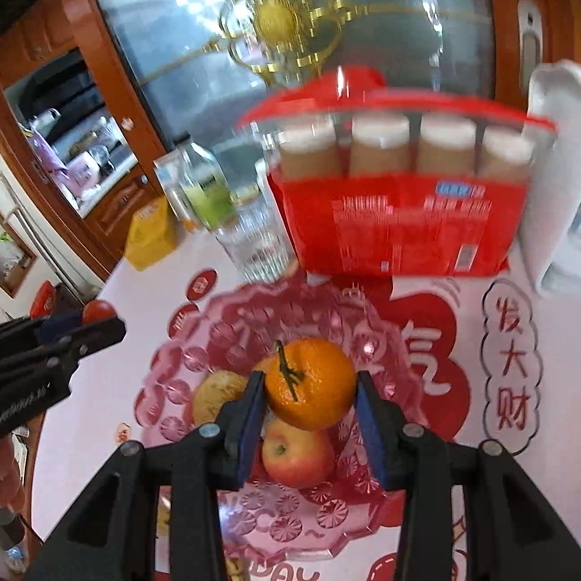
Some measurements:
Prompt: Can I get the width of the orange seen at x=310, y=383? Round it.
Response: 4 cm.

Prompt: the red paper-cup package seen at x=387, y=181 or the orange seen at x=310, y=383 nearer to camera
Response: The orange.

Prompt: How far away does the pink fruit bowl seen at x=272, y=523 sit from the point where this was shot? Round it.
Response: 18 cm.

